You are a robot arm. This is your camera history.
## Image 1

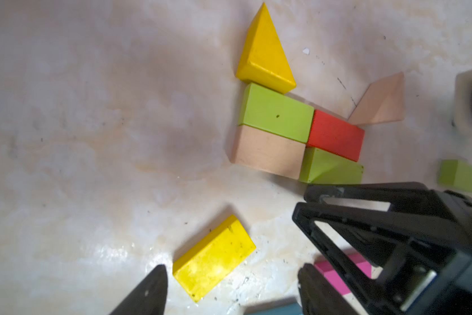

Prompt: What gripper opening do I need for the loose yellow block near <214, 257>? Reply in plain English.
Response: The loose yellow block near <214, 257>: about 0.033 m.

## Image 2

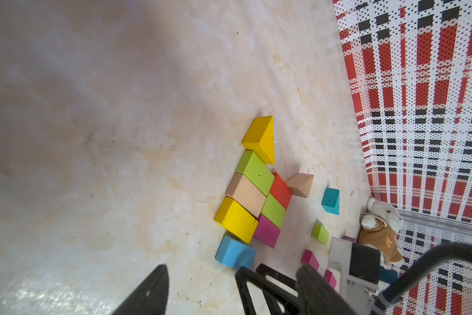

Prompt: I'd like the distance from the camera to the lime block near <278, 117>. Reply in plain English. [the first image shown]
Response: Approximately 0.153 m.

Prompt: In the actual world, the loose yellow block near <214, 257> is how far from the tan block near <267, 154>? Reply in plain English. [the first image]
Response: approx 0.086 m

